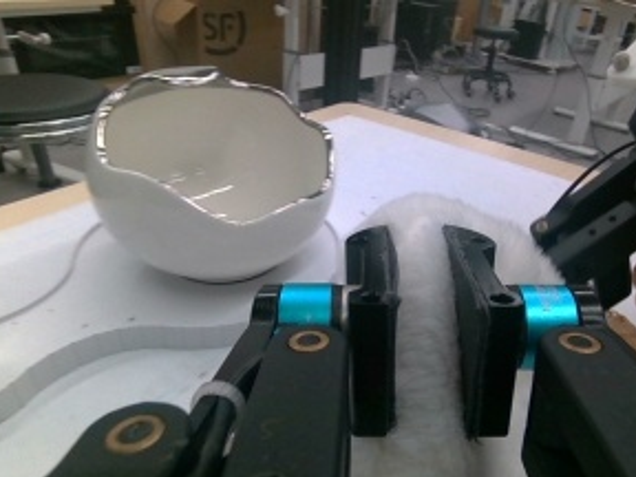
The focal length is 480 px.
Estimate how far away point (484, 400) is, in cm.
8.5
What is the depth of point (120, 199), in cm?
23.3
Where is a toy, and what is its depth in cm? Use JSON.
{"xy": [425, 464], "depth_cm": 8.6}
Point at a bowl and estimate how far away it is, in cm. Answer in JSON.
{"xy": [208, 166], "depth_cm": 32.7}
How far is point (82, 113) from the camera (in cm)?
92.8
